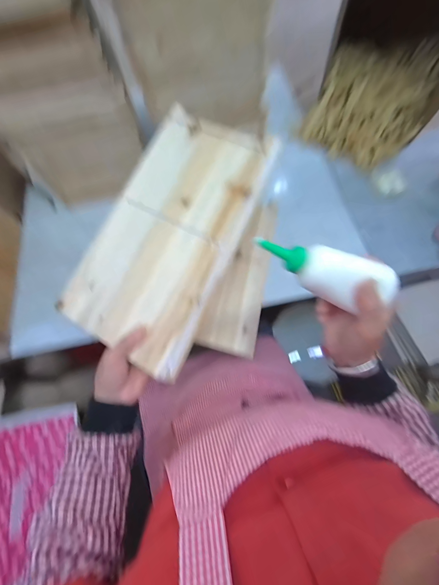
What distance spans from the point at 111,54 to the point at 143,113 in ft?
0.28

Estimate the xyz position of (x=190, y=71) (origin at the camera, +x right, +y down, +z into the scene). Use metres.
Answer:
(-0.050, -0.390, 0.436)

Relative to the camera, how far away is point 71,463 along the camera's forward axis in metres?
0.31

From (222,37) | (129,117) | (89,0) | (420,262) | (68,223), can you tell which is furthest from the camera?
(68,223)

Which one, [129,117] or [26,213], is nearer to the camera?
[129,117]

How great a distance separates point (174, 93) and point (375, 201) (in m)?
0.51

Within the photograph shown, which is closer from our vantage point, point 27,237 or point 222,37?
point 222,37

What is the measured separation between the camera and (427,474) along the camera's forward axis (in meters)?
0.20

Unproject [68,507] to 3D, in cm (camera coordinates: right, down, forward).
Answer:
(-17.1, 24.4, 28.1)

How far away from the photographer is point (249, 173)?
1.141 feet

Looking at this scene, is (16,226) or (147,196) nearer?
(147,196)

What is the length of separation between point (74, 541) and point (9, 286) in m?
0.49

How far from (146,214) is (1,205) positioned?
0.45 metres

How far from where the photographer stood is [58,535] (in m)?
0.27

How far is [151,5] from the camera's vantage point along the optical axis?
346 millimetres

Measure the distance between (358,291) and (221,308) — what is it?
0.27m

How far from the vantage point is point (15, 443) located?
2.289 feet

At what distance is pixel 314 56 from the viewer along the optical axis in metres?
0.83

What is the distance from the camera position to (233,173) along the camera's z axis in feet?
1.14

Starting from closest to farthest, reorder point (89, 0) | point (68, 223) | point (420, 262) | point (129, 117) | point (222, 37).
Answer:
point (89, 0), point (222, 37), point (129, 117), point (420, 262), point (68, 223)

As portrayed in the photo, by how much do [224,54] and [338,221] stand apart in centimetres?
41.0

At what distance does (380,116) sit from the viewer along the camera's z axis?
607 millimetres

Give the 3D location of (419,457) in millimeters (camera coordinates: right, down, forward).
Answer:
(169, 140, 209)
